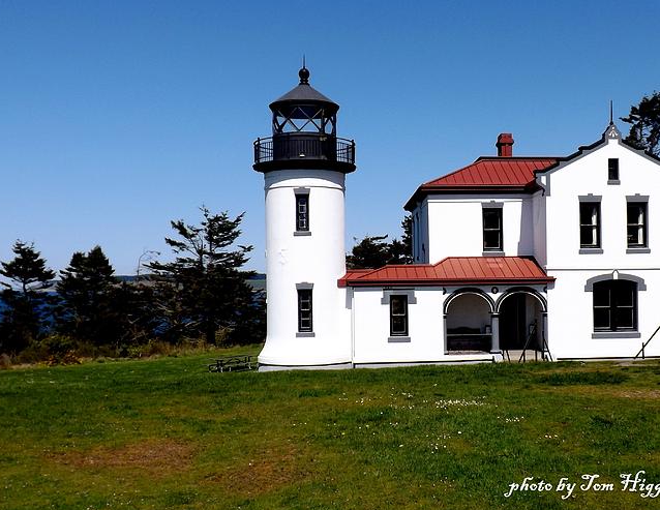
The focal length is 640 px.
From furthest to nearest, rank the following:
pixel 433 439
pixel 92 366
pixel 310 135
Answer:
1. pixel 92 366
2. pixel 310 135
3. pixel 433 439

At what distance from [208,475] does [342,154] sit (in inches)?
646

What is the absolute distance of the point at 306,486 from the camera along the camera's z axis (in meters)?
11.3

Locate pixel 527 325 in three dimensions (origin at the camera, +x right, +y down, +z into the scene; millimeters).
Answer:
(8719, 3105, 28017)

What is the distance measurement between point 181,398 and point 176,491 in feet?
30.5

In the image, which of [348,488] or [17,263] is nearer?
[348,488]

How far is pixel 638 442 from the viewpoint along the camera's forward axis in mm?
12372

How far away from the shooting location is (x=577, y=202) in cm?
2583

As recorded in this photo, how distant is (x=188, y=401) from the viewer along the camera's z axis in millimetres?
20226

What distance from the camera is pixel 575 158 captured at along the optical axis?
25.7 m

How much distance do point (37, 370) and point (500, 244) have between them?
76.5 ft

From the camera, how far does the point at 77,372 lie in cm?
3065

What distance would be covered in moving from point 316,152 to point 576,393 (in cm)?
1376

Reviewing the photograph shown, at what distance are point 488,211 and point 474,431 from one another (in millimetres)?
15705

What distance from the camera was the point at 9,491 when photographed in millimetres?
12243

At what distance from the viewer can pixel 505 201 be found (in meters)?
27.7

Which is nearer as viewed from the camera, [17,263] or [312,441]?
[312,441]

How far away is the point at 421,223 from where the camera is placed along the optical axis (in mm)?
29788

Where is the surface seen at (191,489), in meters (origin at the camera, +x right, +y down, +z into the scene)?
(-2.45, 4.19, 11.78)

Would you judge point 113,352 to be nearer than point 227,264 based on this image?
Yes

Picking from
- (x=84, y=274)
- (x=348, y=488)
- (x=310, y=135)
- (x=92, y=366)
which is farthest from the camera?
(x=84, y=274)

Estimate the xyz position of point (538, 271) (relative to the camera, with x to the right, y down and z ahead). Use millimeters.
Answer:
(8665, 685, 26238)

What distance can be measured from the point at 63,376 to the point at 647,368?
78.9ft
